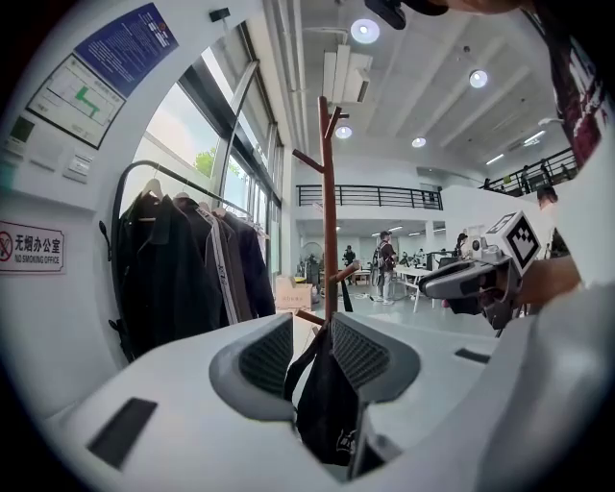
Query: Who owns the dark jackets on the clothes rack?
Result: Can't tell from the photo.
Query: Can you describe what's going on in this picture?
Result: A wide fisheye view shows a bright, white indoor space with tall windows, a clothes rack on the left and a brown coat stand in the middle. Gripper jaws are in the foreground around a black fabric item near the stand. People and tables can be seen further back, beneath a railed upper level.
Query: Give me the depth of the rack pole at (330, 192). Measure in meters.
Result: Estimated at 0.35 meters.
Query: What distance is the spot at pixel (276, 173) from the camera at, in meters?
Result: Looks like 3.74 meters.
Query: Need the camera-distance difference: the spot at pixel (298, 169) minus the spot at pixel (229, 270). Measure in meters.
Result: Something like 4.31 meters.
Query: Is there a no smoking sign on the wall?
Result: Yes, there is a no smoking sign on the left wall.
